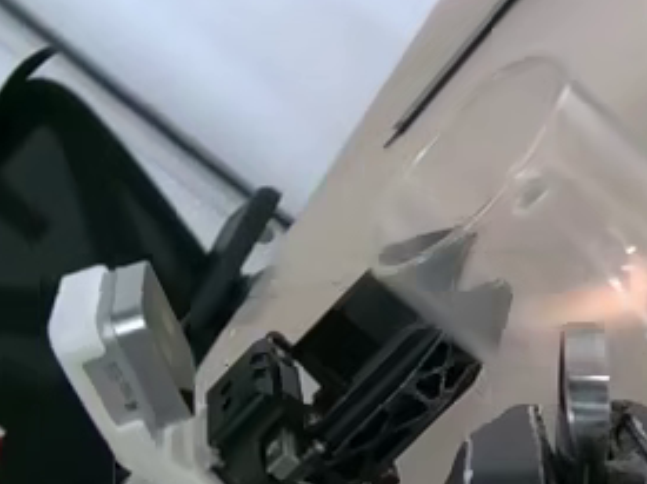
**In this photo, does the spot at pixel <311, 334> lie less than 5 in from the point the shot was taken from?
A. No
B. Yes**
A

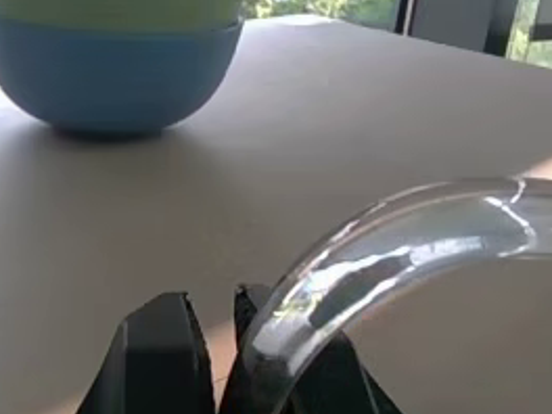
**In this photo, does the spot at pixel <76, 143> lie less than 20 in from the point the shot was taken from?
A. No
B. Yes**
B

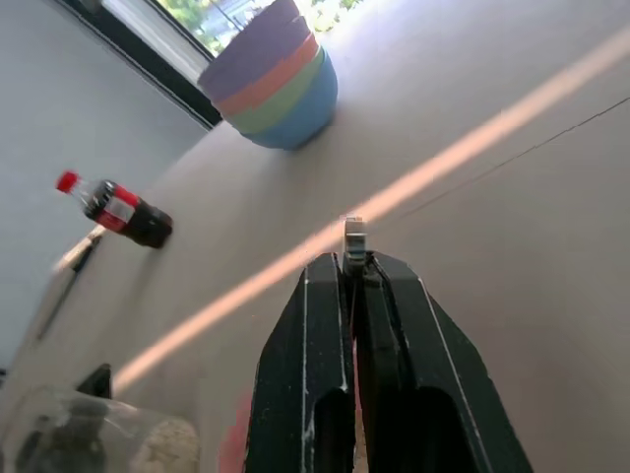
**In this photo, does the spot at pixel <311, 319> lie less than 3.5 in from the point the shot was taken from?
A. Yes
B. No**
A

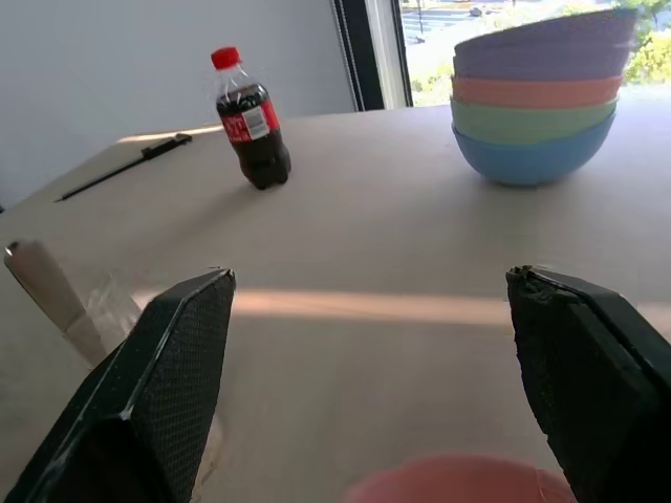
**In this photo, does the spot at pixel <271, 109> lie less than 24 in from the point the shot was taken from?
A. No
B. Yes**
B

